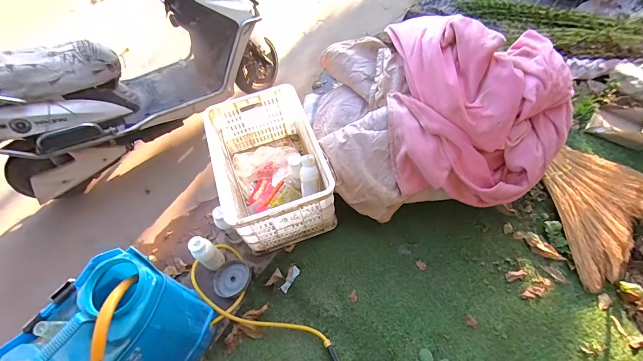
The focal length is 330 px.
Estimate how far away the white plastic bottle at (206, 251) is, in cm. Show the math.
Edge pixels: (190, 238), (221, 267)
Actual size ≈ 14.6 cm
Apparent size = √((221 − 190)² + (267 − 238)²) = 42 px
Depth = focal length × actual size ÷ apparent size = 330 × 14.6 ÷ 42 = 114.7 cm
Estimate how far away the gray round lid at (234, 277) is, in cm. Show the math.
Edge pixels: (231, 260), (231, 298)
Actual size ≈ 13.6 cm
Apparent size = 298 − 260 = 38 px
Depth = focal length × actual size ÷ apparent size = 330 × 13.6 ÷ 38 = 118.1 cm
